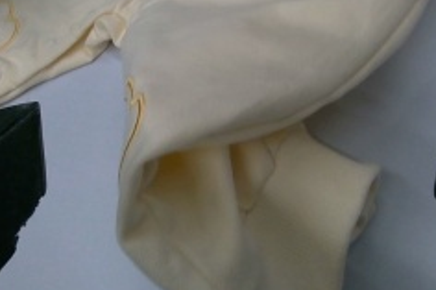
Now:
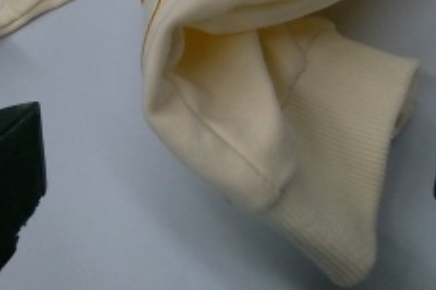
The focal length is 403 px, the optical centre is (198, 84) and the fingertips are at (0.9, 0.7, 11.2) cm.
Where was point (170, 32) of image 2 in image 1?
[142, 166]
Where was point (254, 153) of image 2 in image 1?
[217, 274]
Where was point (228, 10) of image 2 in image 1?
[195, 140]
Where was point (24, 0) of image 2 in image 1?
[21, 72]
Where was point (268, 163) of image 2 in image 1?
[229, 285]
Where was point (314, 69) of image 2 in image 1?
[282, 172]
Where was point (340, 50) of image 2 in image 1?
[307, 156]
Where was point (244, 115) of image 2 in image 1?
[210, 232]
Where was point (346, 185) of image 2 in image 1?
out of view
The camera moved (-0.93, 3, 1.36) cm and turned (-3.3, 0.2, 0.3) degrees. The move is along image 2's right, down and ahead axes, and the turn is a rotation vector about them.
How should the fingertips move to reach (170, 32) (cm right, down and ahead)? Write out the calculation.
In image 1: (142, 166)
Lens distortion: small
Without the rotation = (142, 166) rotated by (3.3, -0.2, -0.3) degrees = (141, 142)
Parallax in y = 142 - 32 = 110 px
Pixels from centre = 142 - 84 = 58 px
Depth = (focal length * move down - pixels from centre * move ahead) / parallax = (403 * 3 - 58 * 1.36) / 110 = (1209 - 78.88) / 110 = 1130.12 / 110 = 10.3 cm
Right of the camera = (x - centre x) * depth / focal length = (170 - 198) * 10.3 / 403 = -0.7 cm
Down from the camera = (y - centre y) * depth / focal length = (32 - 84) * 10.3 / 403 = -1.3 cm
Offset = (right, down, depth) - fingertips = (-0.7, -1.3, 10.3) - (0.9, 0.7, 11.2) = (-1.6, -2.0, -0.9) cm
Between the fingers? no
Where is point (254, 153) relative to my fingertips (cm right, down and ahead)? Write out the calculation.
In image 1: (217, 274)
Lens distortion: small
Without the rotation = (217, 274) rotated by (3.3, -0.2, -0.3) degrees = (216, 246)
Parallax in y = 246 - 153 = 93 px
Pixels from centre = 246 - 84 = 162 px
Depth = (focal length * move down - pixels from centre * move ahead) / parallax = (403 * 3 - 162 * 1.36) / 93 = (1209 - 220.32) / 93 = 988.68 / 93 = 10.6 cm
Right of the camera = (x - centre x) * depth / focal length = (254 - 198) * 10.6 / 403 = 1.5 cm
Down from the camera = (y - centre y) * depth / focal length = (153 - 84) * 10.6 / 403 = 1.8 cm
Offset = (right, down, depth) - fingertips = (1.5, 1.8, 10.6) - (0.9, 0.7, 11.2) = (0.6, 1.1, -0.6) cm
Between the fingers? yes
